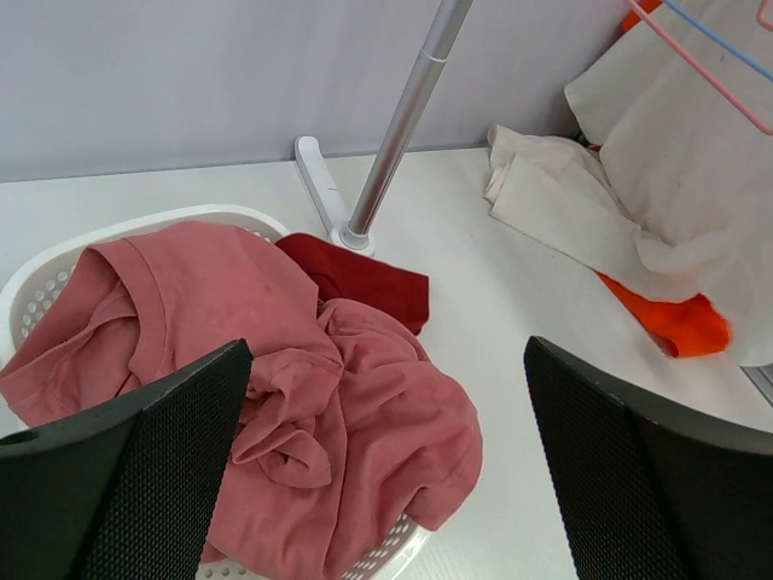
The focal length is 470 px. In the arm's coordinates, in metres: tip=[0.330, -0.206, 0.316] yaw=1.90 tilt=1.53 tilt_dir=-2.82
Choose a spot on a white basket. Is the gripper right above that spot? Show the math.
White basket: pixel (36, 284)
Going straight down, the gripper lands at: (309, 516)
Offset right in the picture ≈ -0.233 m
Offset up in the picture ≈ 0.154 m
Picture right, in the arm's axes = (cos(yaw), sin(yaw)) = (cos(1.90), sin(1.90)) = (-0.323, 0.946)
Picture up, in the arm's axes = (-sin(yaw), cos(yaw)) = (-0.946, -0.323)
Move = offset right × picture right + offset up × picture up = -0.233 × (-0.323, 0.946) + 0.154 × (-0.946, -0.323) = (-0.070, -0.270) m
New position = tip + move = (0.330, -0.206) + (-0.070, -0.270) = (0.260, -0.476) m
Distance to move = √((-0.070)² + (-0.270)²) = 0.279 m
Lined up (within 0.02 m)? 0.279 ≥ 0.02, so no
